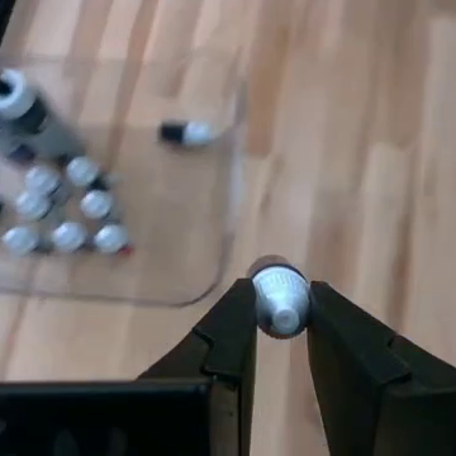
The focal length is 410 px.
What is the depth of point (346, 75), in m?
0.388
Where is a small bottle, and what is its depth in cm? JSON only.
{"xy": [70, 234], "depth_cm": 31.5}
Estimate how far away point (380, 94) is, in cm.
38.3
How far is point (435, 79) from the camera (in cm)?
38.6
